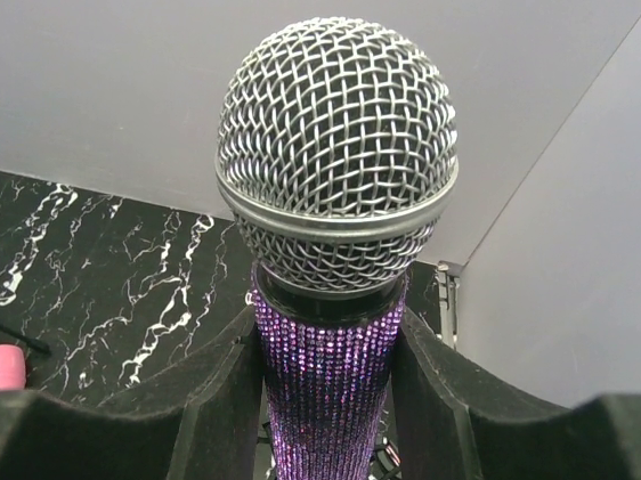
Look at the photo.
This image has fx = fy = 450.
> Tell me if the spot at x=2, y=327 is farther away than the spot at x=631, y=133. (yes/no)
yes
> How far is the spot at x=617, y=102 from where the picture was taken, in cm? Number only.
42.7
> In this picture, how far from the camera is the spot at x=590, y=78, in cm? Number only.
47.6
> how far is it the spot at x=471, y=452 to the spot at x=2, y=327
(Unit: cm) Number only.
61.2
> How much farther away does the spot at x=514, y=96 sit than the spot at x=471, y=452, in cm? Number only.
45.1
> need distance the spot at x=590, y=78 to the spot at x=617, y=102
(Unit: cm) Number only.
6.3
> I'd like the distance from the camera to the spot at x=39, y=341. (Unit: cm) Number only.
52.0
> distance the spot at x=631, y=133 and the spot at x=39, y=341
(Unit: cm) Number only.
65.6
